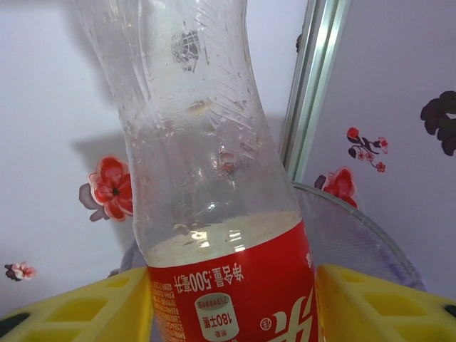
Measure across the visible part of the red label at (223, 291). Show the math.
True span ≈ 5.0 cm
Opposite edges: (153, 300), (313, 281)
Span in pixels = √((313 − 153)² + (300 − 281)²) = 161 px
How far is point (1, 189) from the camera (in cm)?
34.2
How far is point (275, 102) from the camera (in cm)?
40.6
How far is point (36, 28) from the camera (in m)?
0.264
